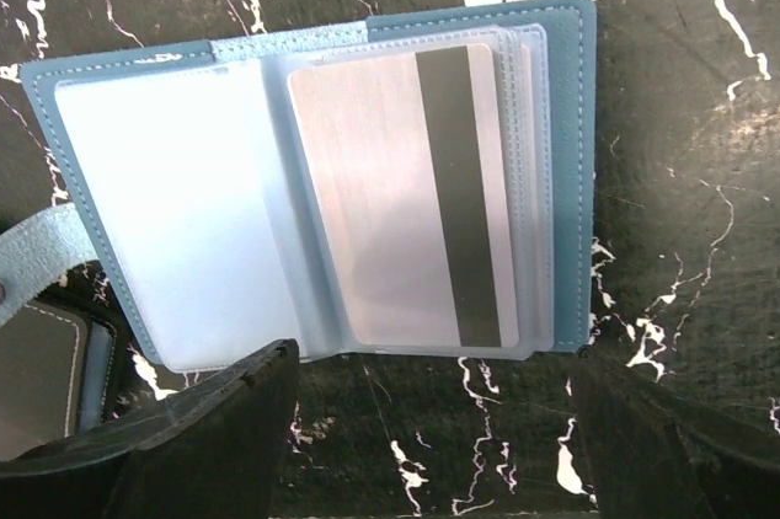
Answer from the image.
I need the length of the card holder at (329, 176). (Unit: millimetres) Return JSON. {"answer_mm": 158}
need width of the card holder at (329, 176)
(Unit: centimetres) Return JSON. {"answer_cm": 10.0}
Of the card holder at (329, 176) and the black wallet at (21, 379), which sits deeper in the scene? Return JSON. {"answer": "black wallet"}
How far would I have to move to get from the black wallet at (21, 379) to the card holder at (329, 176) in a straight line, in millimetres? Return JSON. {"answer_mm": 155}
